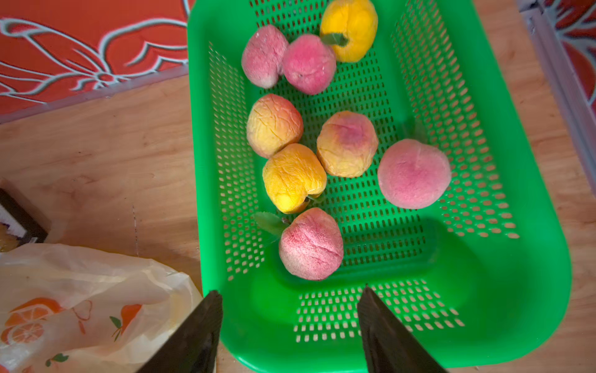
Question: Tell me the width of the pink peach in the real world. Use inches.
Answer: approximately 2.5 inches

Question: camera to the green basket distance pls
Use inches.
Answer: approximately 5.8 inches

